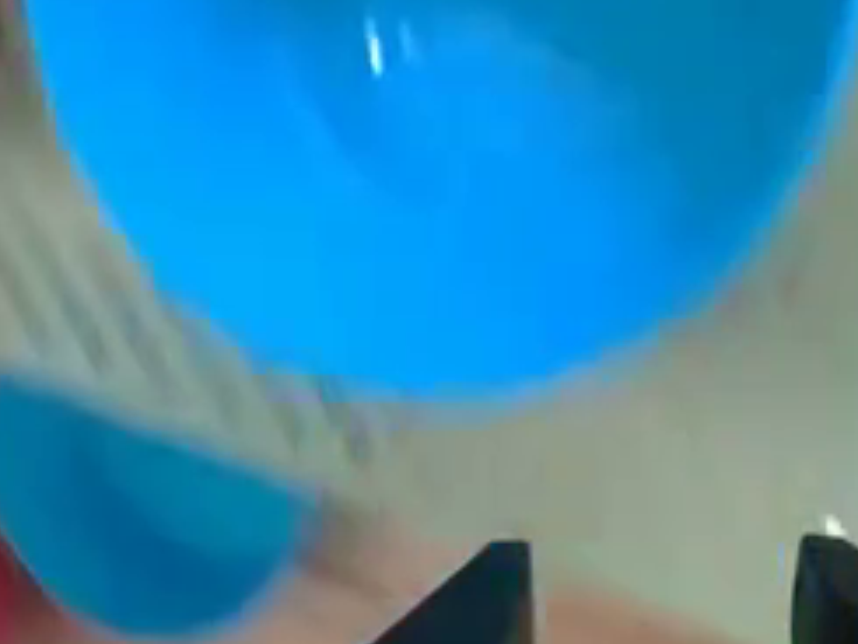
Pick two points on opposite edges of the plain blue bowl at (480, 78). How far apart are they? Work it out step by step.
Physical size ≈ 11.0 cm
Endpoints: (47, 78), (845, 78)
Size in pixels = 845 − 47 = 798 px
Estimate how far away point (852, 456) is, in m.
0.199
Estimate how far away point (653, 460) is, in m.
0.210
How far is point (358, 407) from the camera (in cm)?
22.7
